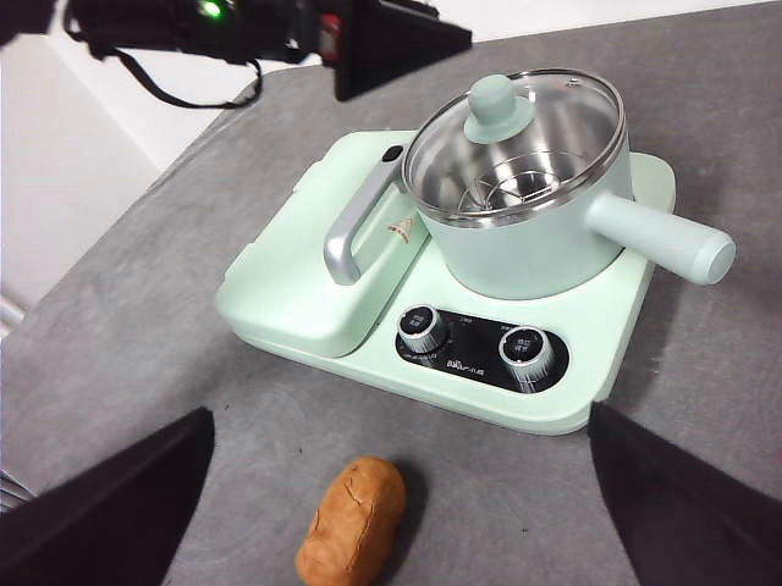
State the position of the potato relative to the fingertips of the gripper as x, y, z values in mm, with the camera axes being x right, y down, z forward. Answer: (-35, 134, 228)
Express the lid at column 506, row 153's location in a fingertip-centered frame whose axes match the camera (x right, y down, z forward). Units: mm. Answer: (71, -125, 255)
